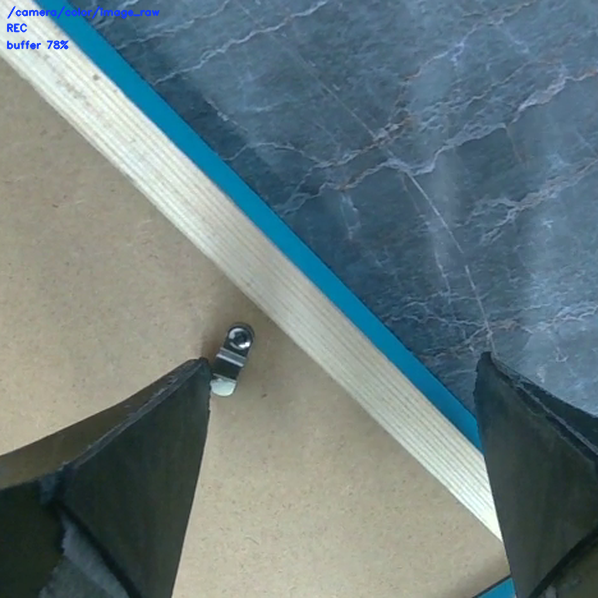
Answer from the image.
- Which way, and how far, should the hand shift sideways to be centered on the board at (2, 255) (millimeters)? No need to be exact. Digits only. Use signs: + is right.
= -91
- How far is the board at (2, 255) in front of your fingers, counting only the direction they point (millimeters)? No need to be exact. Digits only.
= 22
